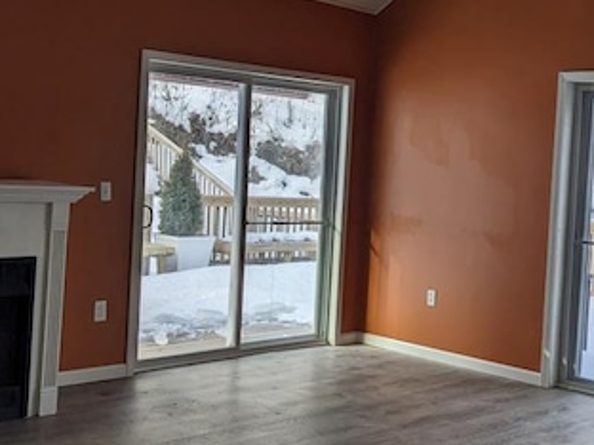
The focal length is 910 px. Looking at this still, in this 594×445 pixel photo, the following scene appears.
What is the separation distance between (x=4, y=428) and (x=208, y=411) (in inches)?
39.0

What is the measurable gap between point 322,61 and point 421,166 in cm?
100

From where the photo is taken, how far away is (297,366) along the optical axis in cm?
590

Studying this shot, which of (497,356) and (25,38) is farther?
(497,356)

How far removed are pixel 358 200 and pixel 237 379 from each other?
5.74 feet

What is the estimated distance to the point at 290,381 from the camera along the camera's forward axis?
5494mm

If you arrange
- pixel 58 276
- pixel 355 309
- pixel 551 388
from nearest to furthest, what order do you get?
pixel 58 276 < pixel 551 388 < pixel 355 309

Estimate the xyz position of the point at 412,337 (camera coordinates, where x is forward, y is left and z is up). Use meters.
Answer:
(6.38, -0.81, -0.81)

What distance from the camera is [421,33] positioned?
6.22m

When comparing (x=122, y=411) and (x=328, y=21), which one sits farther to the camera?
(x=328, y=21)

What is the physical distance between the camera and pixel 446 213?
6128 mm

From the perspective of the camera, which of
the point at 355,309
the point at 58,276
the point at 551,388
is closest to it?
the point at 58,276

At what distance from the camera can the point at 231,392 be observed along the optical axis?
5195mm

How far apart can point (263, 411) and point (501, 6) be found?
9.68 feet

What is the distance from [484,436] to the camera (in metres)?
4.53

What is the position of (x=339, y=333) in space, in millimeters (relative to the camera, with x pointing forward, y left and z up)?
(6611, -314, -803)

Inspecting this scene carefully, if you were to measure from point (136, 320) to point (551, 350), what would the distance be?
2527mm

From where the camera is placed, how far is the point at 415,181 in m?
6.33

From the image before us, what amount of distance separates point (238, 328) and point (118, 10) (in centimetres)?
220

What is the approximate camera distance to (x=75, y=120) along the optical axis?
16.8 feet

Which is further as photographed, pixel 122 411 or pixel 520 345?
pixel 520 345

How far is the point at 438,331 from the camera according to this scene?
6.19 meters

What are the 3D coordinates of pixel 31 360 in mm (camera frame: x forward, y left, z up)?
(4552, 1283, -666)
